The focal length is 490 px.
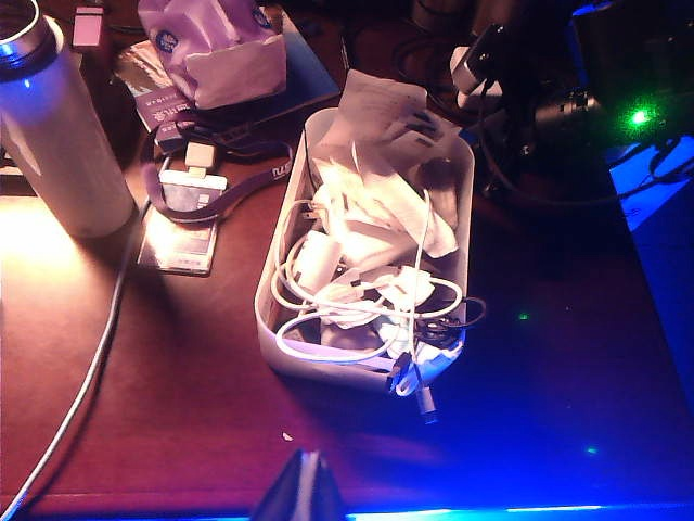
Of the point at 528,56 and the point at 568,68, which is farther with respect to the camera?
the point at 568,68

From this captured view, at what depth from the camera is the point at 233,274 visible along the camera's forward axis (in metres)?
0.441

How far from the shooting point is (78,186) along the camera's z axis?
37.9 cm

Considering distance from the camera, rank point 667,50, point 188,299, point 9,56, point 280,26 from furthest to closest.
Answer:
point 280,26
point 188,299
point 667,50
point 9,56

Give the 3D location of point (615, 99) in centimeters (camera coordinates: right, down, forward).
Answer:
(20.0, -12.5, 38.1)

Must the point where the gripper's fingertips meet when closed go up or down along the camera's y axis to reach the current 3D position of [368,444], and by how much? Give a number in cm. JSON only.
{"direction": "down", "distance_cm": 10.5}

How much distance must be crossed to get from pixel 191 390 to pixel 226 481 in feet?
0.243

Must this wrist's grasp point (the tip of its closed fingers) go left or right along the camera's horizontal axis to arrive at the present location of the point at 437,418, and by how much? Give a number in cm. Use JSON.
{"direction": "right", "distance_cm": 7.6}

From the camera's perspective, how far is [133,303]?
1.364 ft

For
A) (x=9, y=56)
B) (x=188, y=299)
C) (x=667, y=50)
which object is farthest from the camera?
(x=188, y=299)

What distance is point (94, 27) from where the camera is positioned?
0.501 meters

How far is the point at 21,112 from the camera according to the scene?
307 mm

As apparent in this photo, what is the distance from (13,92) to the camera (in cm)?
29.3

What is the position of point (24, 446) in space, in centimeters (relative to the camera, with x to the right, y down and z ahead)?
(-23.9, 13.3, 35.5)

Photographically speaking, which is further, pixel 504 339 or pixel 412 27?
pixel 412 27

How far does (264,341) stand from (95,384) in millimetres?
141

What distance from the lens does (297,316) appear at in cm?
35.8

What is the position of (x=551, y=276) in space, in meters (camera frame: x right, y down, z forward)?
(0.191, 0.014, 0.483)

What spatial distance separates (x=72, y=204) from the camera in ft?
1.295

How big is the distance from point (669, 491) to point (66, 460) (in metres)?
0.465

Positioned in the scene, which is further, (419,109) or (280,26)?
(280,26)

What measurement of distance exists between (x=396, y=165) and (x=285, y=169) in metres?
0.122

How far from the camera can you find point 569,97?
1.354 feet

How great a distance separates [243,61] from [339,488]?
0.384m

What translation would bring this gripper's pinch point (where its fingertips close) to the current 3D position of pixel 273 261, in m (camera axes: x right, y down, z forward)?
(-0.051, -0.039, 0.266)

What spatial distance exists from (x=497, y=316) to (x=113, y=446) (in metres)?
0.332

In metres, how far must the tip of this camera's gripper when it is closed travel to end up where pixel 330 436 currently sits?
0.308
